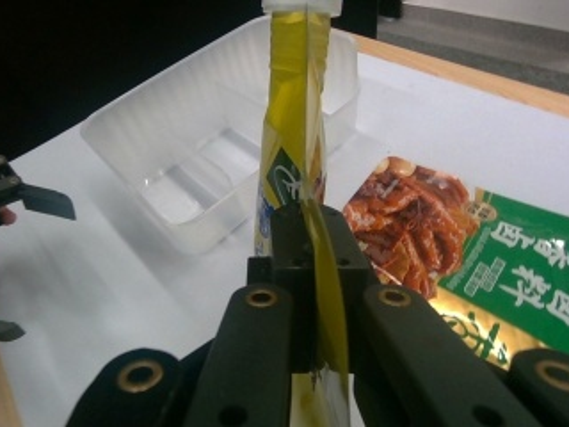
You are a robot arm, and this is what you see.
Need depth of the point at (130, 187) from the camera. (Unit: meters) The point at (130, 187) appears at a camera distance of 0.306 m.
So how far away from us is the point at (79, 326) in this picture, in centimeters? The point at (79, 326) lies at roughly 30.9 cm from the camera.
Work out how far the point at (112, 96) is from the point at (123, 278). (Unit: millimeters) Between the point at (112, 96) and the point at (123, 278), the distance is 1194 mm.
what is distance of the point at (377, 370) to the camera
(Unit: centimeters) Looking through the camera, the point at (377, 370) is about 6.6 cm away.
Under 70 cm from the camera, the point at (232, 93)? Yes
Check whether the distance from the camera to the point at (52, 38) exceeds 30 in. Yes
